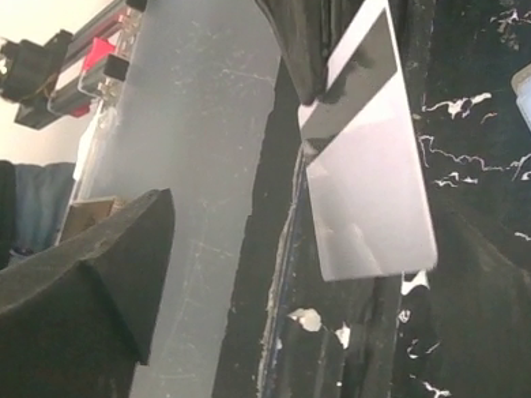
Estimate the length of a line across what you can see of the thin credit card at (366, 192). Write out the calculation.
Actual size: about 5.5 cm
Opposite edges: (339, 41), (382, 275)
Size in the image = sqrt((382 - 339)^2 + (275 - 41)^2) = 238 px
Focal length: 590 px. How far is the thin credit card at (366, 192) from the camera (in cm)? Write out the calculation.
Distance = focal length * actual size / size in the image = 590 * 5.5 / 238 = 13.6 cm
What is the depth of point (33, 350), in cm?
7.2
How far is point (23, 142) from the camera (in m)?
1.284
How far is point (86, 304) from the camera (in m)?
0.089
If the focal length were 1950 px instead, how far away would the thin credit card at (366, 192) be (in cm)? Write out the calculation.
Distance = focal length * actual size / size in the image = 1950 * 5.5 / 238 = 45.1 cm
